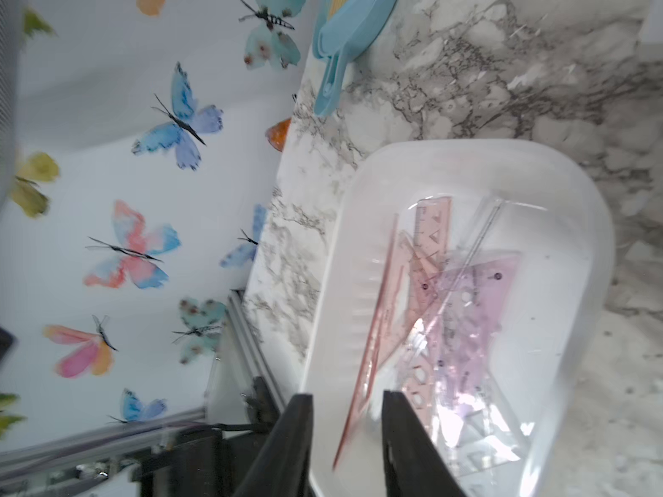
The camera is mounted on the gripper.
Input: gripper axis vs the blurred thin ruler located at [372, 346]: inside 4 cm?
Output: nope
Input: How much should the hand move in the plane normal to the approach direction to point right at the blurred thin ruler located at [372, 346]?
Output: right by 28 mm; down by 101 mm
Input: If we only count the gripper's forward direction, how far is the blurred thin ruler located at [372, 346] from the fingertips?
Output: 134 mm
